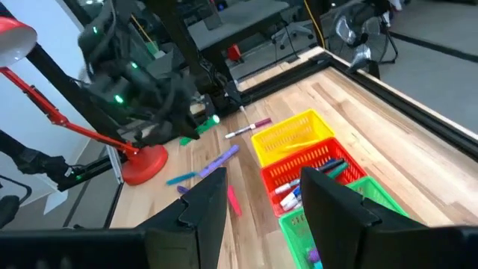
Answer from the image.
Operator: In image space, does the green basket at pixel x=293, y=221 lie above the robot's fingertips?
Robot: No.
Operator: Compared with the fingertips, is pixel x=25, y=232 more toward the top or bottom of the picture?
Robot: Bottom.
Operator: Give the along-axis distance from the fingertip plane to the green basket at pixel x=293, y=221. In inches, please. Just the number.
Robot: 7.8
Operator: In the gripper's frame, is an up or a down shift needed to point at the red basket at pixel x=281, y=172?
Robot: down
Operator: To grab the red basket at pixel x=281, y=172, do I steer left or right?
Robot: right
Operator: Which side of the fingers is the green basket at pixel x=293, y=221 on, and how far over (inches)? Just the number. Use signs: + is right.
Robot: +2.5
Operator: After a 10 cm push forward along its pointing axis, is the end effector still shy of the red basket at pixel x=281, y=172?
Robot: Yes.
